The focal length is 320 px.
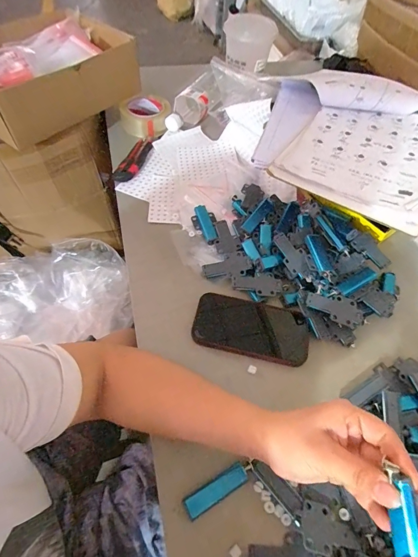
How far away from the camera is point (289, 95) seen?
62.5 centimetres

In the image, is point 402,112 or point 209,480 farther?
point 402,112

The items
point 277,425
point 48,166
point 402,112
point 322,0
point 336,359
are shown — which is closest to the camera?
point 277,425

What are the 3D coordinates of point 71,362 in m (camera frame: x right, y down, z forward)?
(-0.139, 0.085, 0.320)

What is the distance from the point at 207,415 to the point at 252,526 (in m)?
0.14

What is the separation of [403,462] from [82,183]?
760 millimetres

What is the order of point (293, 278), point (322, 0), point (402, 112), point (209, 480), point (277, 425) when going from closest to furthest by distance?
point (277, 425) → point (209, 480) → point (293, 278) → point (402, 112) → point (322, 0)

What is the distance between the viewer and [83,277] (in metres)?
0.81

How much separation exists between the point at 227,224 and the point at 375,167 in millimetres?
252

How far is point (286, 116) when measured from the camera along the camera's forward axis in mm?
584

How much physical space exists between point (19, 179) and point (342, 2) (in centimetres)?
134.4

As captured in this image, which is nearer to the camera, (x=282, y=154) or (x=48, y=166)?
(x=282, y=154)

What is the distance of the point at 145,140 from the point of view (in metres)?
0.69

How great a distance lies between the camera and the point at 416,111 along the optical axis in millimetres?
592

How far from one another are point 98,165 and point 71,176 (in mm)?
70

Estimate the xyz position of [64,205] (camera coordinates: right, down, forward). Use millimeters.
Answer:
(-343, -173, 752)

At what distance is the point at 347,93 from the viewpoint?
575 millimetres

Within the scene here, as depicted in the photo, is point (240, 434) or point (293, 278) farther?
point (293, 278)

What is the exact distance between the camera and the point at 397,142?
0.54 m

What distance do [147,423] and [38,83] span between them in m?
0.55

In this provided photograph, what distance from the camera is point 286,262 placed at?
1.624 feet

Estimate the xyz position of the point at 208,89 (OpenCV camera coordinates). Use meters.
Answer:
(-0.002, -0.462, 0.775)

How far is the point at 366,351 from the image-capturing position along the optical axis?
452mm
